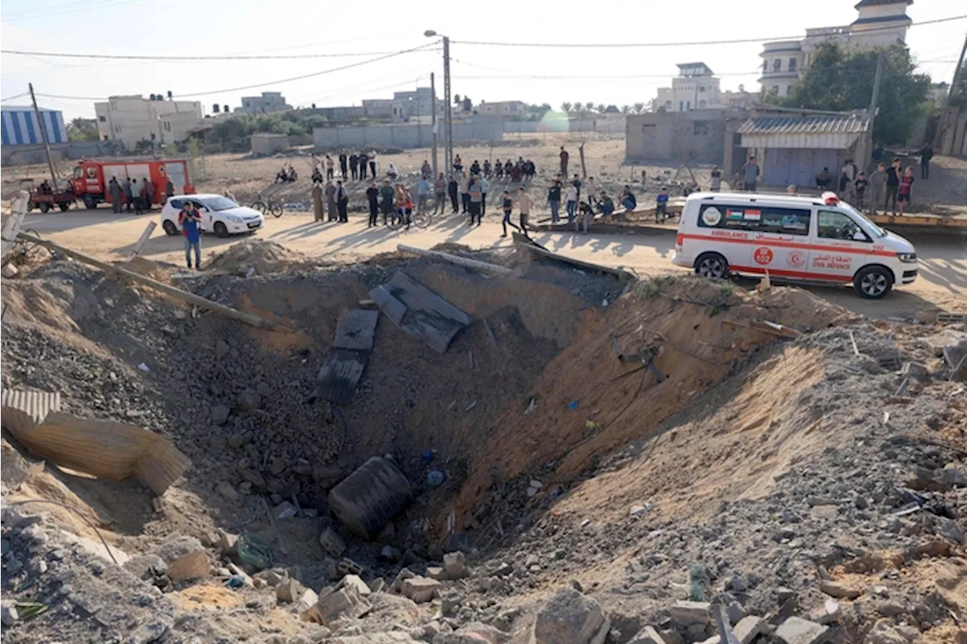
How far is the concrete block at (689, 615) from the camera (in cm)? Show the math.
Edges: (668, 613), (710, 613)
True size ≈ 28.4 cm
Apparent size = 710 - 668 = 42 px
Focal length ≈ 730 px
Depth = focal length · true size / apparent size = 730 · 28.4 / 42 = 493.6 cm
